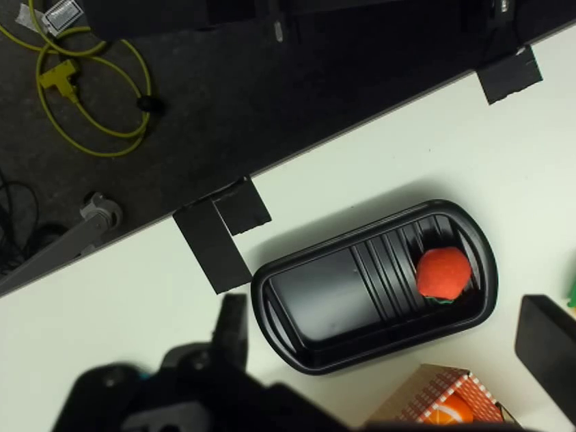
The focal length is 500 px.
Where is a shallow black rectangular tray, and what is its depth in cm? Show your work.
Pixel: (344, 312)
Edges: (265, 335), (490, 248)
Size in pixels = sqrt((490 - 265)**2 + (335 - 248)**2) = 241 px
Real size ~ 26.1 cm
Distance = focal length * real size / size in pixels = 500 * 26.1 / 241 = 54.1 cm
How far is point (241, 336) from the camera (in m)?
0.132
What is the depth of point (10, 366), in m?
0.687
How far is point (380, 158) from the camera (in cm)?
50.6
